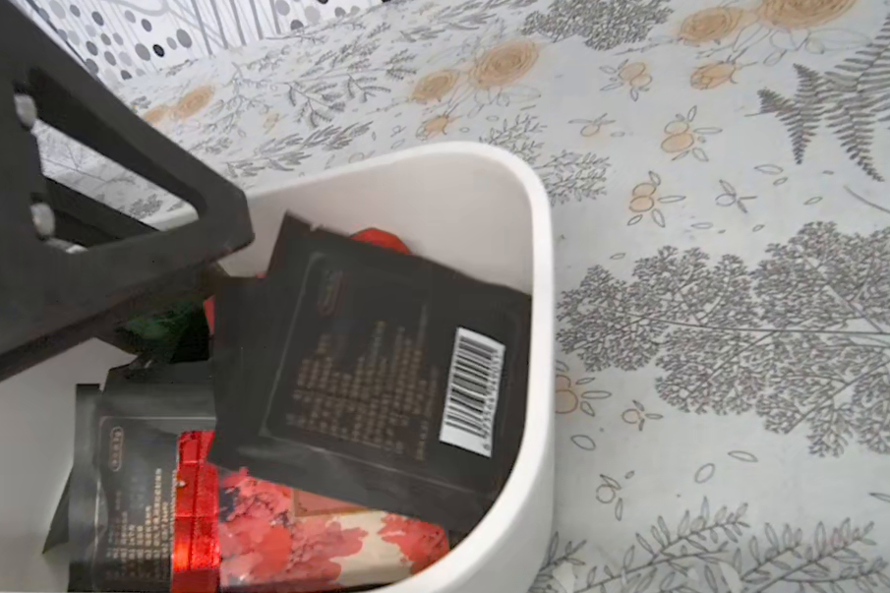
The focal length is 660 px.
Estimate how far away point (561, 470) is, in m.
0.224
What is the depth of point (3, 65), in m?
0.128
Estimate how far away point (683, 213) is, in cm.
26.5
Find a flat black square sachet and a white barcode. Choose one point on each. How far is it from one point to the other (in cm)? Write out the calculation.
Flat black square sachet: pixel (352, 395), depth: about 19.3 cm
White barcode: pixel (475, 391), depth: about 19.5 cm
Offset in the image plane: about 3.6 cm
Depth offset = 19.5 - 19.3 = 0.2 cm
Distance = sqrt(offset in the image plane^2 + depth offset^2) = sqrt(3.6^2 + 0.2^2) = 3.6 cm
